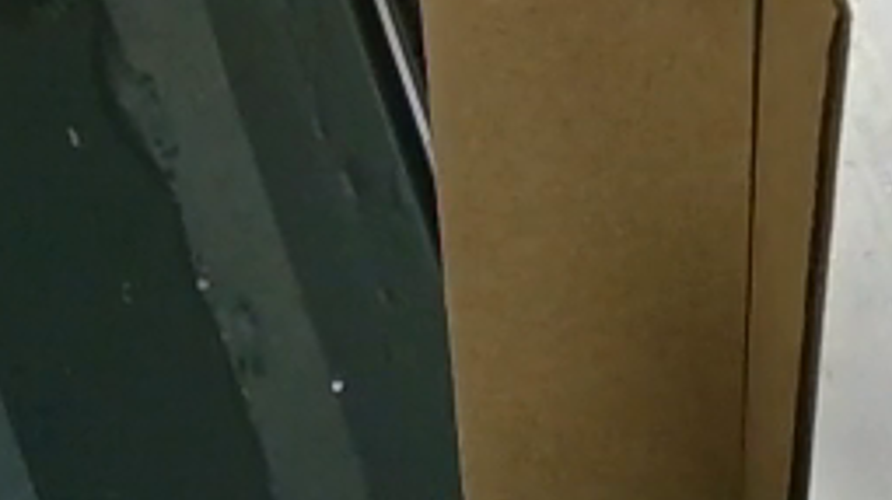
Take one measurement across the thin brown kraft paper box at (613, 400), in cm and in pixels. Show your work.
True size ≈ 2.8 cm
Edges: (458, 414), (810, 383)
Size in pixels = √((810 − 458)² + (414 − 383)²) = 353 px
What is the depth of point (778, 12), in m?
0.09
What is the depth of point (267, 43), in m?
0.34
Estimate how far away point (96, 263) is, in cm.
35.6
